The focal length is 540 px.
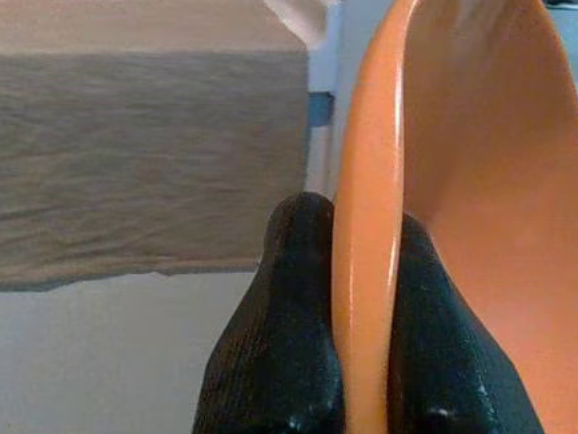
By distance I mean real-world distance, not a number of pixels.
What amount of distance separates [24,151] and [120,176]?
0.07m

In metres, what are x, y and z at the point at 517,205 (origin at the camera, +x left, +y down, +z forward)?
(-0.079, -0.004, 0.185)

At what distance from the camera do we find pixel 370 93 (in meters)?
0.08

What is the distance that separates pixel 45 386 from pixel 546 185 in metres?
0.51

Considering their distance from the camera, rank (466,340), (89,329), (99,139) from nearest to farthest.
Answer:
(466,340), (99,139), (89,329)

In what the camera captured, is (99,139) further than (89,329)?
No

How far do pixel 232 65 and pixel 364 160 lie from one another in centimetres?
32.8

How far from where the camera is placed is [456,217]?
0.577ft

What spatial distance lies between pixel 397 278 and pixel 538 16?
111 mm

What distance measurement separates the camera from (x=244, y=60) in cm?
38.0

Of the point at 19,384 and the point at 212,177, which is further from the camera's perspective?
the point at 19,384

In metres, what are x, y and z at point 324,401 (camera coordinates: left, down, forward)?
(-0.004, 0.019, 0.057)

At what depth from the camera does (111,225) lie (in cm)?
44.3

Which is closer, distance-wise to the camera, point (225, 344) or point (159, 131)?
point (225, 344)

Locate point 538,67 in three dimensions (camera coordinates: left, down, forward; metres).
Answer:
(-0.074, -0.045, 0.157)

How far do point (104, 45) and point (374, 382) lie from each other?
360mm

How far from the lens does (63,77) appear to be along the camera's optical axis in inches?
14.44

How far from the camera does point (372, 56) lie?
0.265 feet

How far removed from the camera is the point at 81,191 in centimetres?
42.0

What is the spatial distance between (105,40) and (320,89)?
158mm

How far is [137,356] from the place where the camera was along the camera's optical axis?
1.757 feet

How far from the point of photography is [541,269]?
0.630 ft

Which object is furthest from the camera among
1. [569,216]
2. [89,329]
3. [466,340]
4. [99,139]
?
[89,329]
